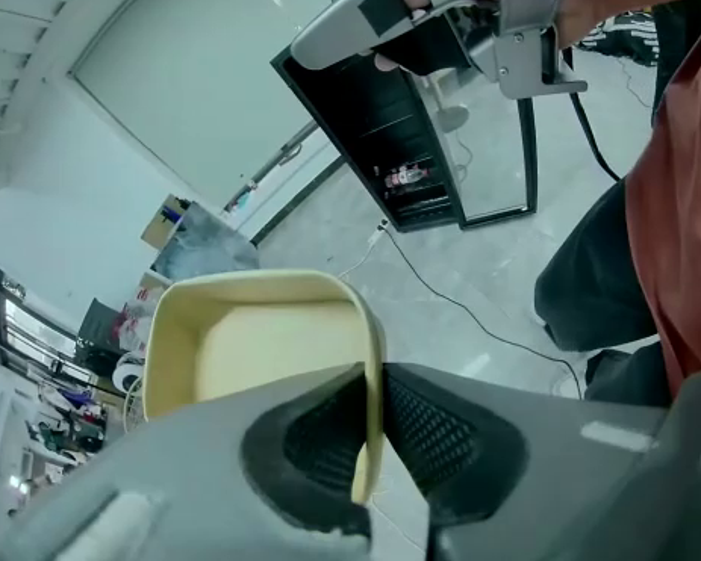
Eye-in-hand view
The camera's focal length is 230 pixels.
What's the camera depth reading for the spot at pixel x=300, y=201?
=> 2.27 m
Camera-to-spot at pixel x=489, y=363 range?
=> 0.78 m
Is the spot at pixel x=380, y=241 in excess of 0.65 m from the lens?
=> yep
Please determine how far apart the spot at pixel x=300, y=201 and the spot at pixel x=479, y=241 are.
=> 1.83 m
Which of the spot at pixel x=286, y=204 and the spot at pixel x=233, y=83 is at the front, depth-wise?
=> the spot at pixel x=233, y=83
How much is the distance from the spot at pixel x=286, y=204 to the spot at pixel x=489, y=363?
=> 2.23 m
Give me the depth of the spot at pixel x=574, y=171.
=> 0.79 m
